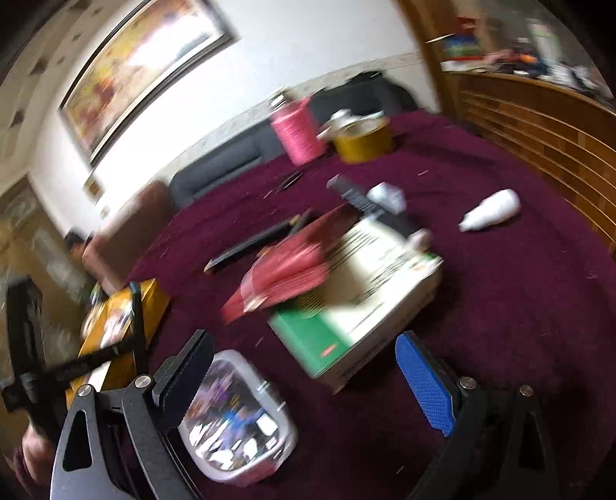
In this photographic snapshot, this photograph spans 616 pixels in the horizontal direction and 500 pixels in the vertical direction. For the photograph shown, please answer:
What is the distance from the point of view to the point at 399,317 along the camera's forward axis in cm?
14.0

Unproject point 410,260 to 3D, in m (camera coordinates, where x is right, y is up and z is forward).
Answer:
(0.071, 0.003, 0.146)

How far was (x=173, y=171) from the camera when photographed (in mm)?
1716

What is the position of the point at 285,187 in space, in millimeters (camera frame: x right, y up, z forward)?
(-36, 154, 455)

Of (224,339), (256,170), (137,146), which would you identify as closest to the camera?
(224,339)

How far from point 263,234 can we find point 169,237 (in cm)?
45.4

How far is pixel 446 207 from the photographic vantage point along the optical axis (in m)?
0.23

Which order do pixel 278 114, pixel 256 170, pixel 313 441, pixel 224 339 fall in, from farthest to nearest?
pixel 256 170 → pixel 278 114 → pixel 224 339 → pixel 313 441

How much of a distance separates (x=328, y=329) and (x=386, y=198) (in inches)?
5.28

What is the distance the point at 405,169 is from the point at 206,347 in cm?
34.9

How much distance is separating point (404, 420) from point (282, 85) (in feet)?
5.96

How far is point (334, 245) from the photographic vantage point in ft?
0.59

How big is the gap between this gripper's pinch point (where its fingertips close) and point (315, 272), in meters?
0.03

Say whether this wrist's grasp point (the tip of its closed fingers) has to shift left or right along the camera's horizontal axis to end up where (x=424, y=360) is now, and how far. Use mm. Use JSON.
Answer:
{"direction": "right", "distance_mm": 49}

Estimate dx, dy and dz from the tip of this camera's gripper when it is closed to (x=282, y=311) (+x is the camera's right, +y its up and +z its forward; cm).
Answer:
(-1.5, 0.6, 2.4)

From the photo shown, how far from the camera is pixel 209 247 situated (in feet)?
1.38

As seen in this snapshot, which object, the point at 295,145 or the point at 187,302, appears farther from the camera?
the point at 295,145

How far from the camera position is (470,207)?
207 mm

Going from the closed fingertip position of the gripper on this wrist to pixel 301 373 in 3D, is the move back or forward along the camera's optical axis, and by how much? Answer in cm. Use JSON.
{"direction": "forward", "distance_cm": 4.1}

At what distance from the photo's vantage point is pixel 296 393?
0.525 ft

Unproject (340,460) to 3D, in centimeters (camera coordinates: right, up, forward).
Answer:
(2.3, -12.3, 11.0)

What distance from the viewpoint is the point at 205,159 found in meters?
1.48

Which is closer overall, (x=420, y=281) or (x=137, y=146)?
(x=420, y=281)

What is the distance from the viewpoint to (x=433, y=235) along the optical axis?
8.22 inches

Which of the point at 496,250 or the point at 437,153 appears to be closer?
the point at 496,250

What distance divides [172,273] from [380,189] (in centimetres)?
40.7

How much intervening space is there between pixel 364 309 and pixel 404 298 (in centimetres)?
2.5
